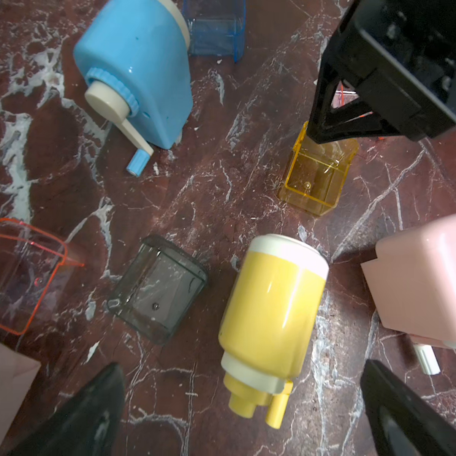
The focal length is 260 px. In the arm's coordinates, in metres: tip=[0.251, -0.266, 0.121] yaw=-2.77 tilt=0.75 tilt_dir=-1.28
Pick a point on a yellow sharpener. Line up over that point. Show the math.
Yellow sharpener: at (273, 311)
Where the gripper would land: (239, 355)
Gap right in the image ≈ 0.017 m
Gap up in the image ≈ 0.019 m
Image right, in the arm's axes = (cos(yaw), sin(yaw)) = (cos(-2.77), sin(-2.77)) = (-0.932, -0.363)
Image up, in the arm's axes = (-sin(yaw), cos(yaw)) = (0.363, -0.932)
Move = gap right × image right + gap up × image up = 0.017 × (-0.932, -0.363) + 0.019 × (0.363, -0.932) = (-0.009, -0.024) m
Goal = tip + move = (0.251, -0.266) + (-0.009, -0.024) = (0.242, -0.290) m
Length of the move = √((-0.009)² + (-0.024)²) = 0.026 m
Lined up before moving (within 0.02 m)? 0.026 ≥ 0.02, so no
